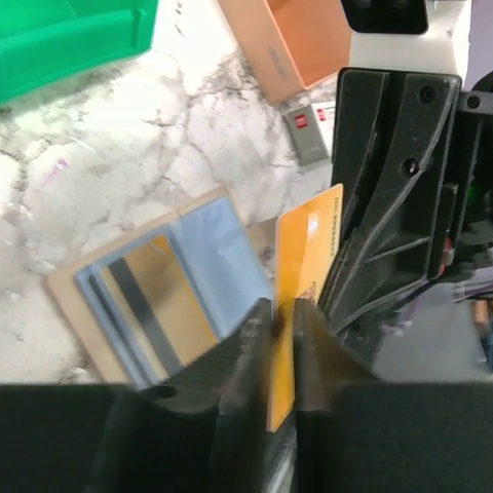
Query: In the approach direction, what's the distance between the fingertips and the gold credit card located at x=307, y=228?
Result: ~0.023 m.
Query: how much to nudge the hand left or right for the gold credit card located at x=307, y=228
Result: Right 0.007 m.
